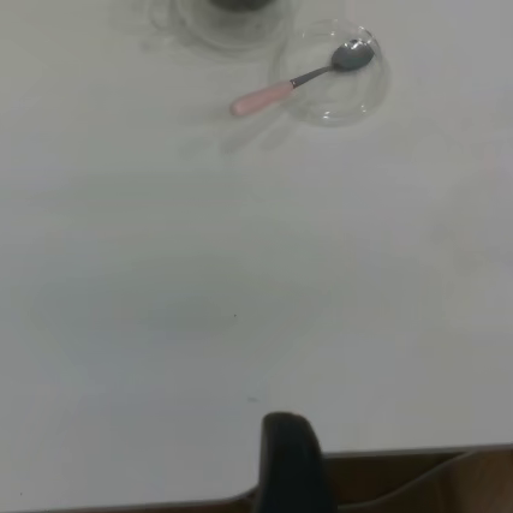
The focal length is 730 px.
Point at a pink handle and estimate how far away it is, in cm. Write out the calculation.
Position in the image: (256, 101)
Edges: (231, 111), (292, 86)
Size in the image = √((292 - 231)² + (111 - 86)²) = 66 px
Real size ≈ 5.2 cm
Depth = focal length × real size / size in the image = 730 × 5.2 / 66 = 57.5 cm
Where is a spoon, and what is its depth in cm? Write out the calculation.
Position in the image: (352, 54)
Edges: (233, 115), (370, 46)
Size in the image = √((370 - 233)² + (115 - 46)²) = 153 px
Real size ≈ 12.0 cm
Depth = focal length × real size / size in the image = 730 × 12.0 / 153 = 57.3 cm
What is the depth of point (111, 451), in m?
0.47
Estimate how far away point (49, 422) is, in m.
0.48
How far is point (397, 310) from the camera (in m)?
0.50
